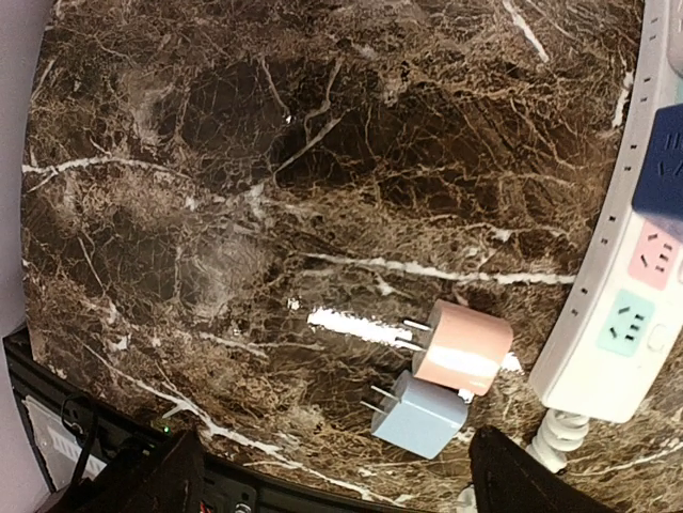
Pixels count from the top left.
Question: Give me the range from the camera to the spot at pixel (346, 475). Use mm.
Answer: 238 mm

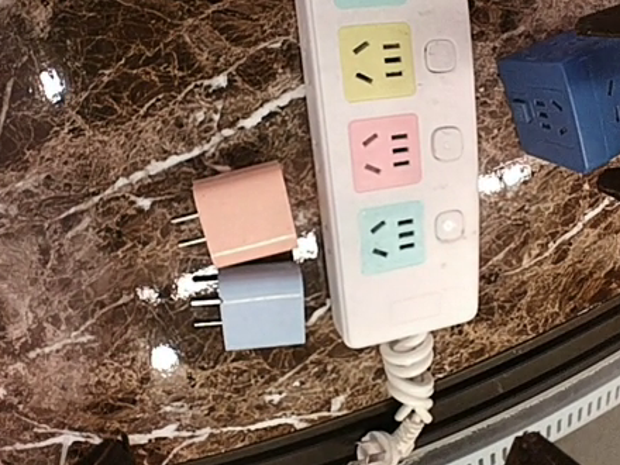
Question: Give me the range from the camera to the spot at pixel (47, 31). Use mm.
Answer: 198 mm

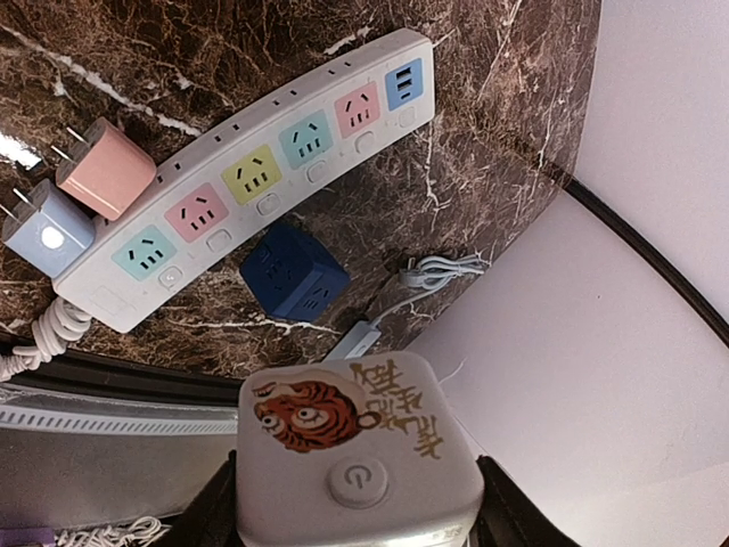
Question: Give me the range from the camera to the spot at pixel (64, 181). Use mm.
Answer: 157 mm

